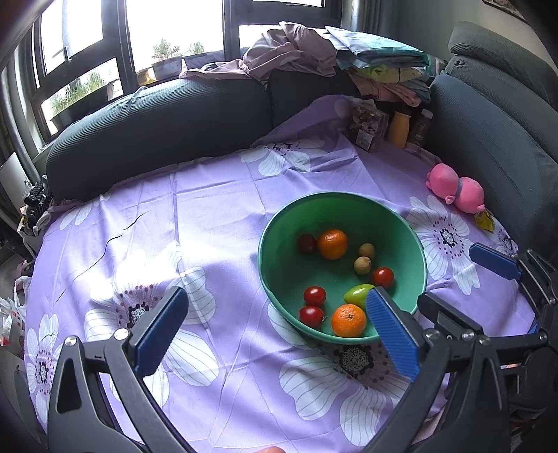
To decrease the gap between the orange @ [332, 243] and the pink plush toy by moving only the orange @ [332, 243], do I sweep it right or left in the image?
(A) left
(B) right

B

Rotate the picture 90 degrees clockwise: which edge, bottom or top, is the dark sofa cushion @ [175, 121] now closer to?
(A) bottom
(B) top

B

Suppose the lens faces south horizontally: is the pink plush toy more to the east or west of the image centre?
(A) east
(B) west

B

